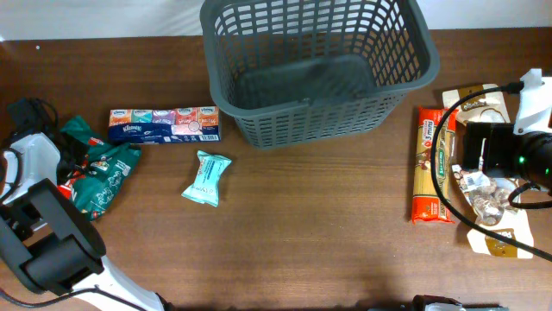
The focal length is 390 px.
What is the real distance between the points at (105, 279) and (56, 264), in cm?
7.7
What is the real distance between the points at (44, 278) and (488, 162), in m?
0.574
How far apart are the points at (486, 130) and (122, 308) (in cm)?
57.9
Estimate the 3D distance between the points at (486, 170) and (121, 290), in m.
0.534
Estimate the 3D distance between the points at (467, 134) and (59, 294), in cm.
57.1
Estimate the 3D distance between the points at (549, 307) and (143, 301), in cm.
55.7
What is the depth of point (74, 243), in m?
0.499
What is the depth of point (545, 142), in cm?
43.1
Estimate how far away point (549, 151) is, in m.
0.406
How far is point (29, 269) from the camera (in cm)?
48.8
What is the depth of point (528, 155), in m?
0.441
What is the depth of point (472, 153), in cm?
51.3
